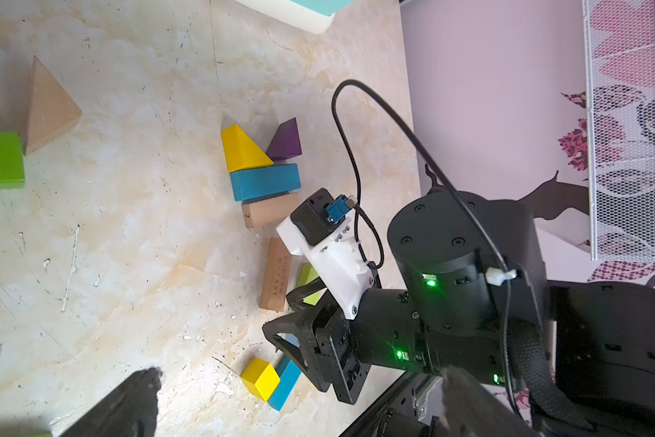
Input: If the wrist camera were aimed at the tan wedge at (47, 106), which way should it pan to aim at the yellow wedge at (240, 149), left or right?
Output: right
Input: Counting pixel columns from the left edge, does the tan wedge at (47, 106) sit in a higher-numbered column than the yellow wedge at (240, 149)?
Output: no
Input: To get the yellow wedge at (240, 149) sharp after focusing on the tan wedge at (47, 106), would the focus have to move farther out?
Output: yes
